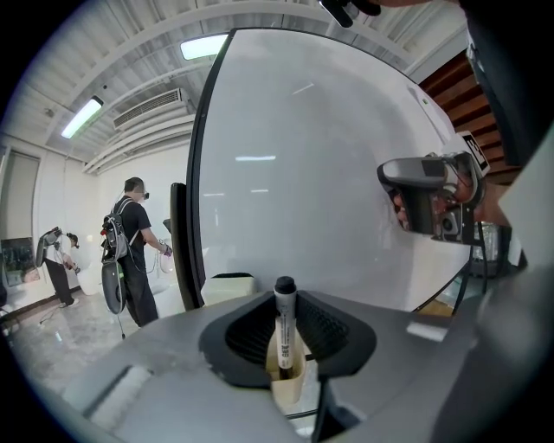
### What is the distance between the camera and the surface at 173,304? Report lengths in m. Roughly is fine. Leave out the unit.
0.77

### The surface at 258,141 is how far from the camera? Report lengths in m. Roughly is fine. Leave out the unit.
0.18

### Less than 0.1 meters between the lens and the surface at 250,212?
No.

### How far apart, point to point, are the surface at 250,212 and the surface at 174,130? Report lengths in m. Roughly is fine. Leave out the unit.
1.86

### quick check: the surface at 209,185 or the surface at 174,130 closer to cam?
surface at 209,185

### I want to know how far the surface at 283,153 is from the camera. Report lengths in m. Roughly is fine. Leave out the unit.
0.19

